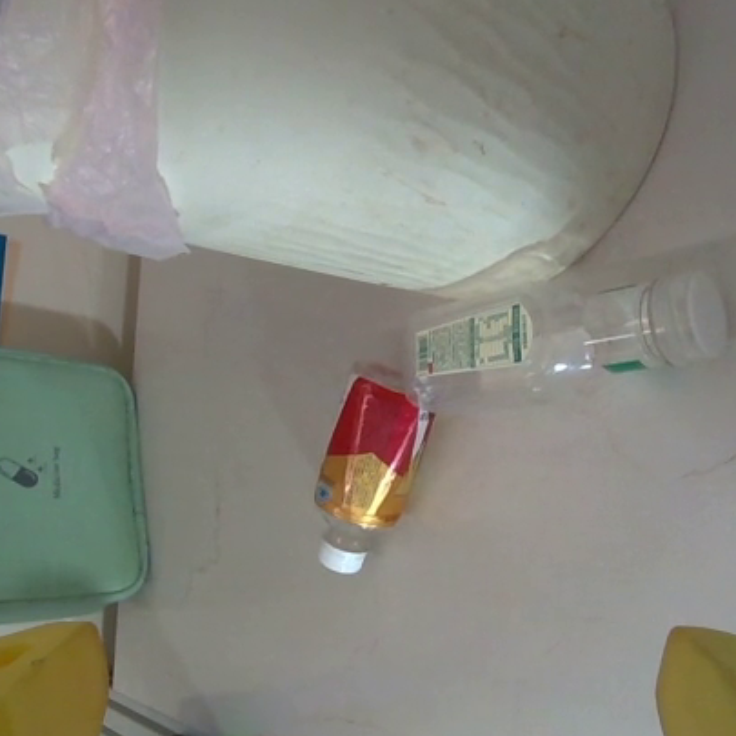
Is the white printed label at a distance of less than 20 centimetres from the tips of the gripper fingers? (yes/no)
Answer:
No
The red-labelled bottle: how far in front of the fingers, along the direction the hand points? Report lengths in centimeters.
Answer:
29.5 centimetres
